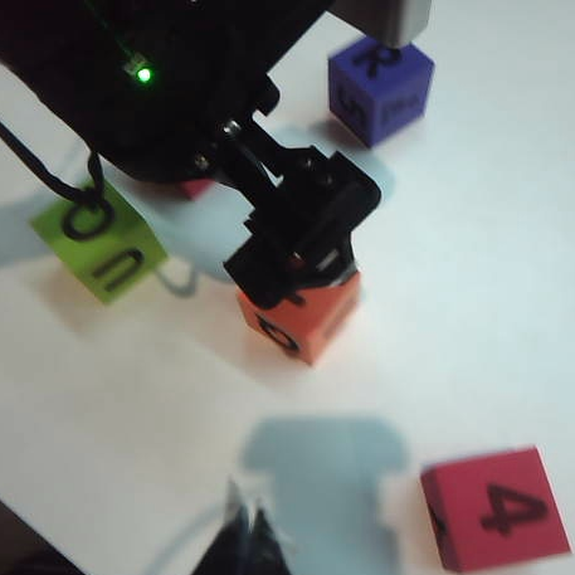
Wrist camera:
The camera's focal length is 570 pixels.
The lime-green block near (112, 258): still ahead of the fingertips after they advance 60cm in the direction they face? No
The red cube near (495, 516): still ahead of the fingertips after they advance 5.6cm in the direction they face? Yes
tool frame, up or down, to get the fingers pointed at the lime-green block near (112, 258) Down
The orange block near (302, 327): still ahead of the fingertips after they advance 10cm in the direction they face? Yes
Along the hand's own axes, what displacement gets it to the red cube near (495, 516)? Right 95mm; down 143mm; forward 114mm
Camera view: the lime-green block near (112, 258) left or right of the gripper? Left
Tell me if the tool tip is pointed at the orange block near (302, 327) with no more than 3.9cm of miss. No
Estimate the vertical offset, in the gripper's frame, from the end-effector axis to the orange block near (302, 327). Down 91mm
